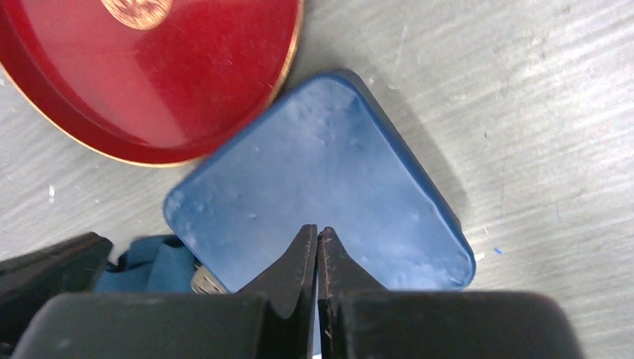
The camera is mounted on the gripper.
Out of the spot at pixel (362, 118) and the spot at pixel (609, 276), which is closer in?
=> the spot at pixel (362, 118)
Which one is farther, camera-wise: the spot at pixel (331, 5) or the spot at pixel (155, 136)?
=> I think the spot at pixel (155, 136).
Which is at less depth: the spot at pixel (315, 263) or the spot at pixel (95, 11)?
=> The closer one is the spot at pixel (315, 263).
